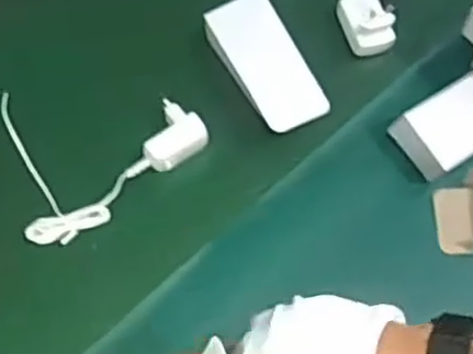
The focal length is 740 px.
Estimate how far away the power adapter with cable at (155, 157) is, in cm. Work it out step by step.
Opposite edges: (9, 139), (209, 139)
Physical size ≈ 19.2 cm
Apparent size = 209 - 9 = 200 px
Distance = focal length × physical size / apparent size = 740 × 19.2 / 200 = 71.0 cm
